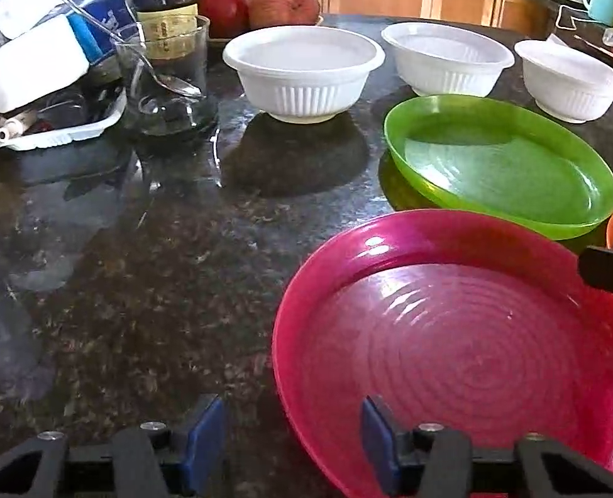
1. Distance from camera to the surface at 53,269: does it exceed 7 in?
Yep
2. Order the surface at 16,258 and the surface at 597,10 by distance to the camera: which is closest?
surface at 16,258
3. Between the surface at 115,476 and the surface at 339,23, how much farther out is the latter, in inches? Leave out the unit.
21.8
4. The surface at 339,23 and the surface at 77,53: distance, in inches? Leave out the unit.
16.4
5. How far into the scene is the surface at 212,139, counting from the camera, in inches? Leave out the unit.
13.9
